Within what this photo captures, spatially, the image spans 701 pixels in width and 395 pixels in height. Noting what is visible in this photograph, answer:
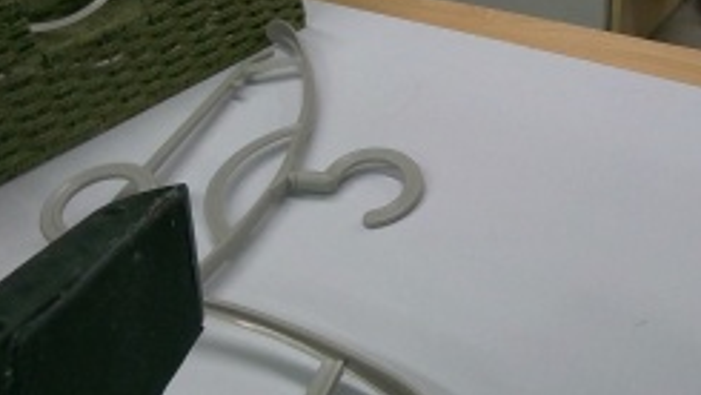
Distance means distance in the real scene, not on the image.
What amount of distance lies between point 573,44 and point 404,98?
0.541 ft

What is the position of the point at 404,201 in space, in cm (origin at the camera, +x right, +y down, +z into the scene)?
(3.3, 0.2, 36.9)

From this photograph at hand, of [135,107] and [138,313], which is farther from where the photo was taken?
[135,107]

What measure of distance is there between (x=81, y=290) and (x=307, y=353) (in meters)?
0.241

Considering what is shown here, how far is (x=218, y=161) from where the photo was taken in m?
0.445

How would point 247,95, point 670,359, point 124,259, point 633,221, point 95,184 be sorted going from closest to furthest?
point 124,259, point 670,359, point 633,221, point 95,184, point 247,95

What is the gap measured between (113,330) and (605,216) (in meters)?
0.306

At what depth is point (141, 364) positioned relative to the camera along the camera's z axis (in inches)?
3.15

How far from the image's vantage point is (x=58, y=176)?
46.7cm

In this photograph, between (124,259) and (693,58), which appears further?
(693,58)

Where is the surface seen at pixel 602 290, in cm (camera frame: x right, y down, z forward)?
(12.3, 4.6, 29.2)

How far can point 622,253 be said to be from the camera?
30.8 centimetres

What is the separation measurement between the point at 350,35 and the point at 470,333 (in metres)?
0.360

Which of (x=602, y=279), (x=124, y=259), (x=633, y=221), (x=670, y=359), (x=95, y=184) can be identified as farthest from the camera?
(x=95, y=184)

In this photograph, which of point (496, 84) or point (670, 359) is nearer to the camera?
point (670, 359)

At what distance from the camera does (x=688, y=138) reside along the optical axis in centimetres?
36.9

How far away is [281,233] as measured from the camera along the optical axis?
1.220 feet

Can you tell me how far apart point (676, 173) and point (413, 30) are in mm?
292

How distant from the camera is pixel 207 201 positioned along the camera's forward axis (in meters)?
0.407

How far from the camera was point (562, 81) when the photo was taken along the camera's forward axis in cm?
44.9

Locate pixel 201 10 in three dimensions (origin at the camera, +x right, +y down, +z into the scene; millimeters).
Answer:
(-121, -155, 526)

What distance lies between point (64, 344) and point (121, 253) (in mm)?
13

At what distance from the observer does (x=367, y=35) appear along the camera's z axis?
1.866ft
